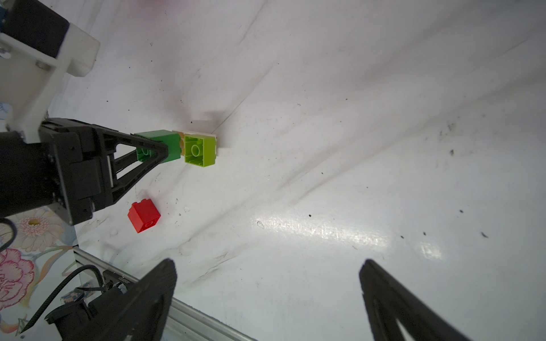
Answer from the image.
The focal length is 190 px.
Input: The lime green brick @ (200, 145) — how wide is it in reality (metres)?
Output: 0.037 m.
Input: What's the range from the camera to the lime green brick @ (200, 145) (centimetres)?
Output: 22.3 cm.
